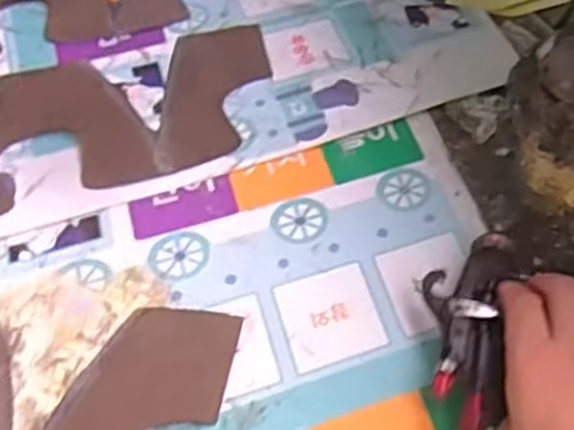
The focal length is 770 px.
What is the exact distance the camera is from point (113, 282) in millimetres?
540

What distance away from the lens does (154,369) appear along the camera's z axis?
0.49 metres

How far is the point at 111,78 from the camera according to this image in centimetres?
65.6

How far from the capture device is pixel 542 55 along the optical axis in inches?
17.98

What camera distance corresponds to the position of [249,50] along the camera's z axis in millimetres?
663

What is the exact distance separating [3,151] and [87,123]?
59 mm

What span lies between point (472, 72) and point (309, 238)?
0.655ft

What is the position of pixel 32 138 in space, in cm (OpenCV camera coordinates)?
(-17.9, -5.7, 62.6)

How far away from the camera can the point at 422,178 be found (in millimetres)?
560

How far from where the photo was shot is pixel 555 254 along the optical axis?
49.6 centimetres

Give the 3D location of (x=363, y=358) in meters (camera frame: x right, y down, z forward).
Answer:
(0.050, 0.089, 0.483)

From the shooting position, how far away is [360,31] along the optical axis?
656mm

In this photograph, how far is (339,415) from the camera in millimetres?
463

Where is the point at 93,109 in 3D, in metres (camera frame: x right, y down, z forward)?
(-0.140, -0.082, 0.638)

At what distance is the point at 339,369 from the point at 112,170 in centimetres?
23.3
